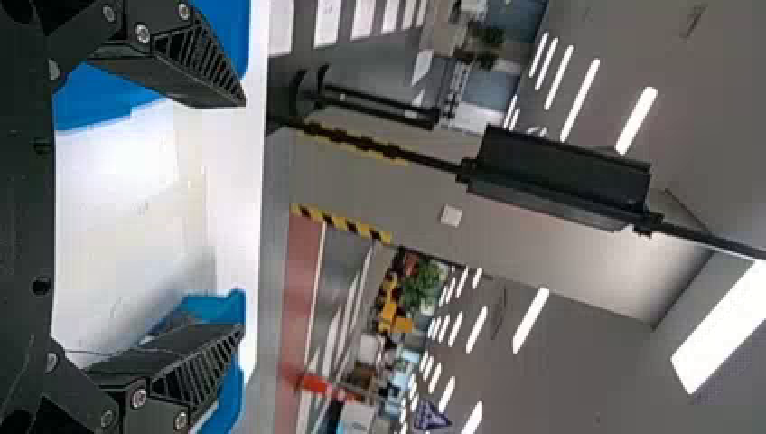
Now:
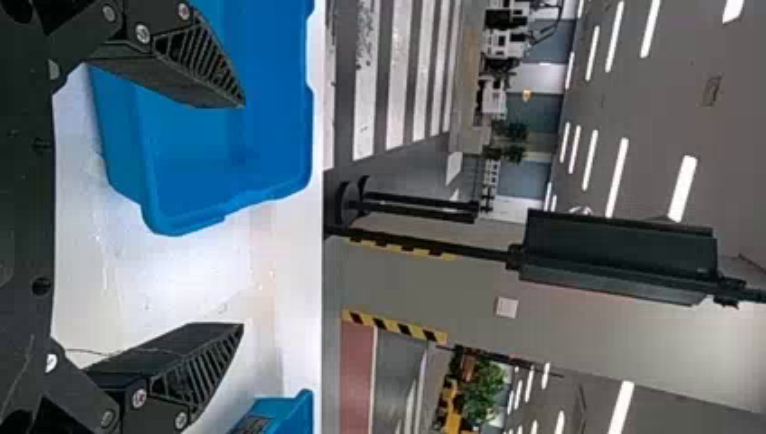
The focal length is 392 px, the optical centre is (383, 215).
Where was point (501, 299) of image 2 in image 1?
[447, 208]
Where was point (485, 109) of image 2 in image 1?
[464, 5]
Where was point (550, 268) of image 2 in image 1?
[497, 185]
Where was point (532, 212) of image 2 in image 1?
[490, 129]
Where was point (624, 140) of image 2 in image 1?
[596, 61]
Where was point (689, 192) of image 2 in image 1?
[641, 124]
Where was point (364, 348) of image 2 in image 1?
[311, 239]
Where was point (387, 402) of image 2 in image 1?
[330, 289]
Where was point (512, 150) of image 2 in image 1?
[484, 56]
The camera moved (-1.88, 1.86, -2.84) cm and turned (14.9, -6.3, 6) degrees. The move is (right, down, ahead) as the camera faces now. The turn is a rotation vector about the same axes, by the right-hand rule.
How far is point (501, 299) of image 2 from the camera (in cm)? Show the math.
Same point in image 1: (447, 208)
Lens distortion: small
With the camera's turn undone = (447, 208) rotated by (-14.9, 6.3, -6) degrees = (499, 303)
Parallax in y = 303 - 299 = 4 px, too small to triangulate
Depth by eye ≈ 251.9 cm
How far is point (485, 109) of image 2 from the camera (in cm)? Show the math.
Same point in image 1: (464, 5)
Lens distortion: small
With the camera's turn undone = (464, 5) rotated by (-14.9, 6.3, -6) degrees = (484, 110)
Parallax in x = 484 - 485 = -1 px, too small to triangulate
Depth by eye ≈ 886.7 cm
